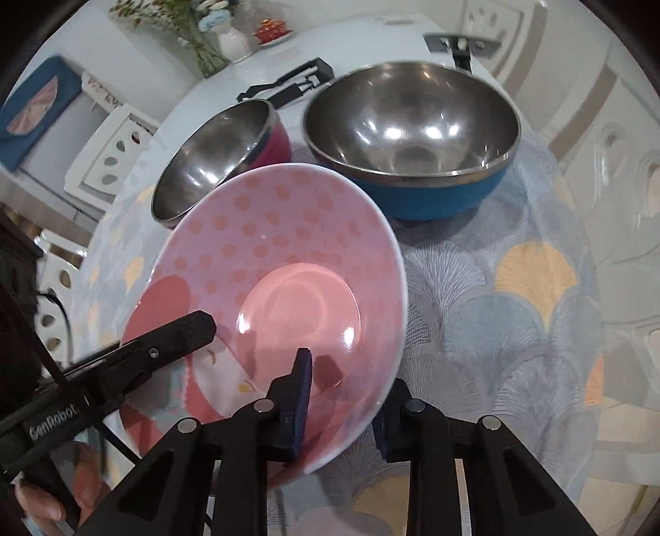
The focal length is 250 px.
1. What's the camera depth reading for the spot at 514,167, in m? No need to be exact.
0.13
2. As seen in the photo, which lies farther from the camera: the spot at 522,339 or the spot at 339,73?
spot at 339,73
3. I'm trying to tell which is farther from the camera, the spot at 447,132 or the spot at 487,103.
spot at 447,132
